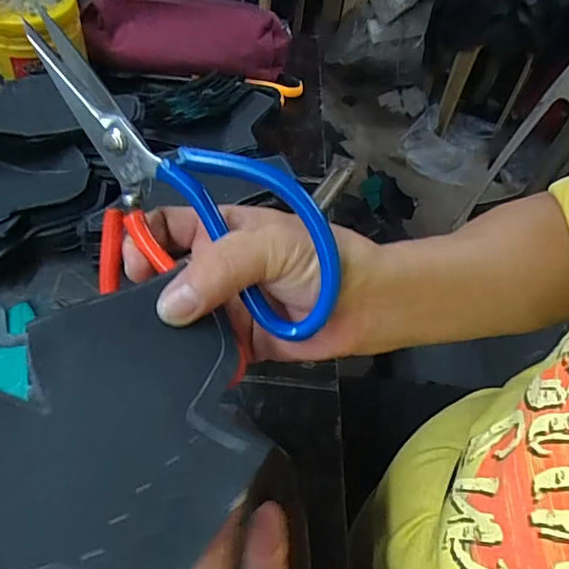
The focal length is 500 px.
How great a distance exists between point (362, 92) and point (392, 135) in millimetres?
310

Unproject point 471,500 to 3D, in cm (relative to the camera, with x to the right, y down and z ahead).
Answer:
(9.1, 10.4, 24.7)

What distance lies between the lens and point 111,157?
22.0 centimetres

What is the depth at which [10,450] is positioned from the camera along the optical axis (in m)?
0.140

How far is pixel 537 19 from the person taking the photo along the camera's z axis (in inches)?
56.11

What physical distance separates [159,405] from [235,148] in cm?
30.5

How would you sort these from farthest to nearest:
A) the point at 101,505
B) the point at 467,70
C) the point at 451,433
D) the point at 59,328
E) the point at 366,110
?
the point at 366,110
the point at 467,70
the point at 451,433
the point at 59,328
the point at 101,505

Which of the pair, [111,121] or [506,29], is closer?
[111,121]

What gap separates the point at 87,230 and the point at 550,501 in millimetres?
326

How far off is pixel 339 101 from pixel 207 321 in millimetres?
1965

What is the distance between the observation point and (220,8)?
0.529 m

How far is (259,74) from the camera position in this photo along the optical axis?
0.569 m

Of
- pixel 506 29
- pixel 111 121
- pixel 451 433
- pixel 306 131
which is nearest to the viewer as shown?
pixel 111 121

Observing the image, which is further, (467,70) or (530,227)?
(467,70)

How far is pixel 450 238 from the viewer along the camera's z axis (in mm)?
297

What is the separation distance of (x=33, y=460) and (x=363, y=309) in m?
0.147

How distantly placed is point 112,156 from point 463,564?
250 mm

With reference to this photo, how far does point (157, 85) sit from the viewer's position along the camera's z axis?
57.5 cm

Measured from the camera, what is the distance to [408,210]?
155.5cm

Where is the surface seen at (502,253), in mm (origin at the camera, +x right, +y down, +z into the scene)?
(125, -18, 286)

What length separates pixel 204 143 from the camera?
43.5 centimetres

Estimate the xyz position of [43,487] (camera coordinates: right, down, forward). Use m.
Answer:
(-0.066, 0.055, 0.137)

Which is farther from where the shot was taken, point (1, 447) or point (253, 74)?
point (253, 74)
